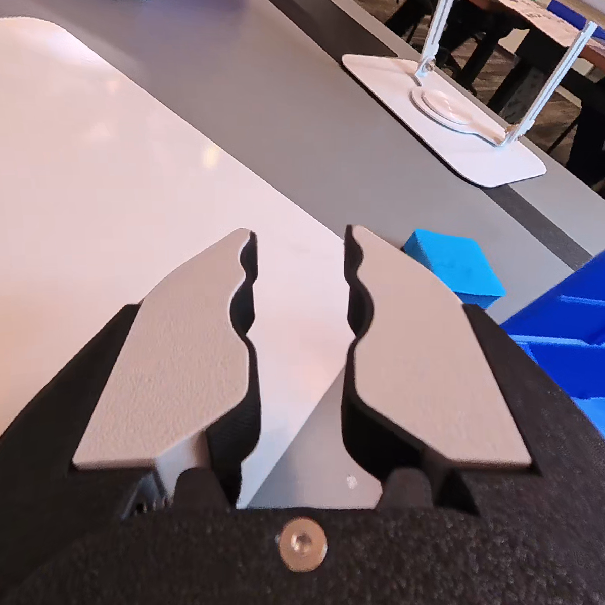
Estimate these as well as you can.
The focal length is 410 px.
The z-distance from the camera to the spot at pixel (x=489, y=298) is 24.4 cm.
The depth of the spot at pixel (x=553, y=527) is 5.8 cm.
The depth gap between the spot at pixel (x=37, y=44) and the farther spot at pixel (x=334, y=76) is 14.1 cm.
The camera is separated from the spot at pixel (x=421, y=110) by 41.2 cm.
In camera coordinates, the spot at pixel (x=339, y=214) has a depth of 26.8 cm.
The camera sees the spot at pixel (x=548, y=408) at a depth of 7.3 cm.
The vector from the spot at pixel (x=339, y=214) to the spot at pixel (x=421, y=110) has a length of 22.9 cm.
